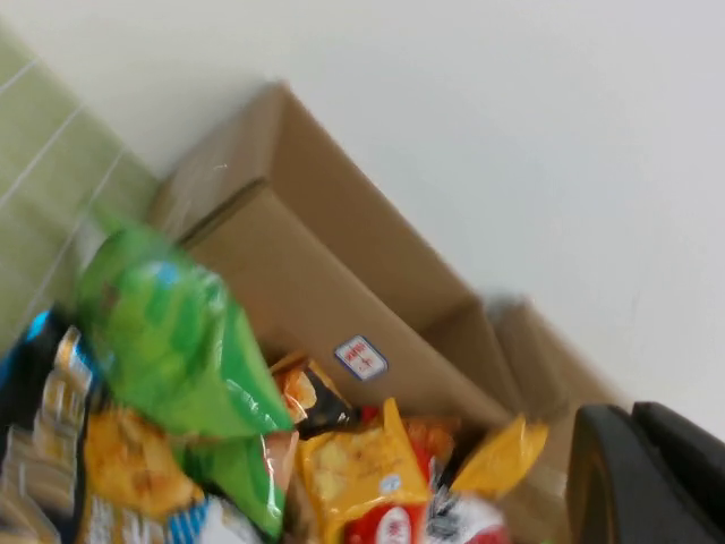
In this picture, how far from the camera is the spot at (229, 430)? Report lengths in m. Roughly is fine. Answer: 0.36 m
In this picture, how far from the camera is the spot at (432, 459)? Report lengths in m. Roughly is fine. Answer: 0.48 m
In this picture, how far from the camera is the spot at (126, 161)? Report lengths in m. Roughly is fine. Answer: 0.62 m
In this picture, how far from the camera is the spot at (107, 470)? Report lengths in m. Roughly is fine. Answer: 0.32 m
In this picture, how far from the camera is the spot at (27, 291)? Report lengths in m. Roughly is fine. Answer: 0.42 m
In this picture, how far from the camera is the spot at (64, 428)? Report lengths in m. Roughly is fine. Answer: 0.31 m
